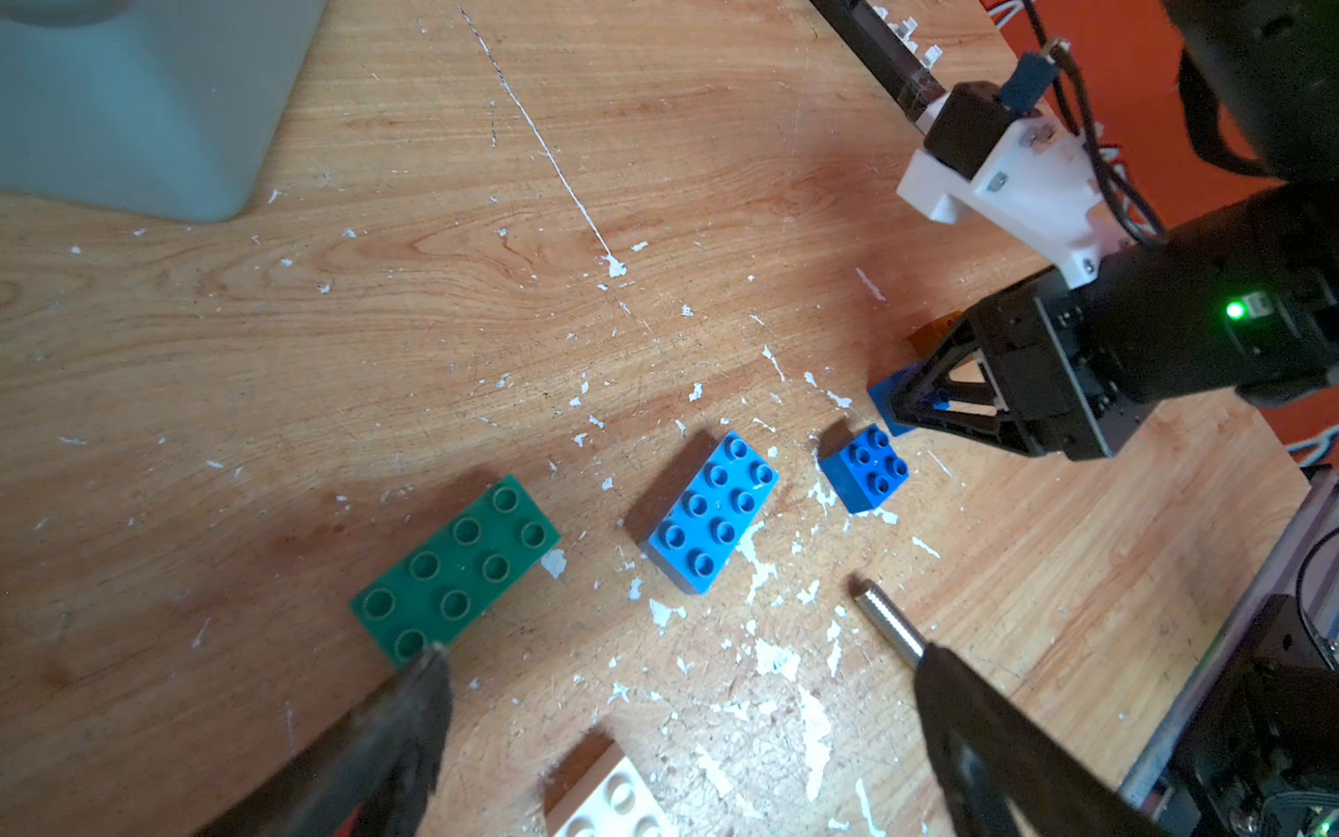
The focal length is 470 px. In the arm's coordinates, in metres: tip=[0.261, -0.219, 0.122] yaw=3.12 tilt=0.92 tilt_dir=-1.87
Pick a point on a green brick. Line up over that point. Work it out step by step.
Green brick: pixel (415, 608)
Where the gripper would land: (588, 643)
Offset right in the picture: about -0.061 m
Offset up in the picture: about 0.012 m
Picture right, in the arm's axes = (cos(yaw), sin(yaw)) = (cos(3.12), sin(3.12)) = (-1.000, 0.022)
Picture up, in the arm's axes = (-sin(yaw), cos(yaw)) = (-0.022, -1.000)
Move = offset right * picture right + offset up * picture up = -0.061 * (-1.000, 0.022) + 0.012 * (-0.022, -1.000) = (0.061, -0.013) m
Target = tip + move = (0.261, -0.219) + (0.061, -0.013) = (0.322, -0.232) m
Length of the move = sqrt(0.061^2 + (-0.013)^2) = 0.062 m
Already lined up (within 0.02 m)? 0.062 >= 0.02, so no
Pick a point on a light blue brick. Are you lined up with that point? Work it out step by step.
Light blue brick: pixel (690, 545)
Where the gripper would land: (588, 643)
Offset right in the picture: about 0.037 m
Offset up in the picture: about 0.035 m
Picture right, in the arm's axes = (cos(yaw), sin(yaw)) = (cos(3.12), sin(3.12)) = (-1.000, 0.022)
Picture up, in the arm's axes = (-sin(yaw), cos(yaw)) = (-0.022, -1.000)
Move = offset right * picture right + offset up * picture up = 0.037 * (-1.000, 0.022) + 0.035 * (-0.022, -1.000) = (-0.038, -0.034) m
Target = tip + move = (0.261, -0.219) + (-0.038, -0.034) = (0.223, -0.253) m
Length of the move = sqrt((-0.038)^2 + (-0.034)^2) = 0.051 m
Lined up (within 0.02 m)? 0.051 >= 0.02, so no
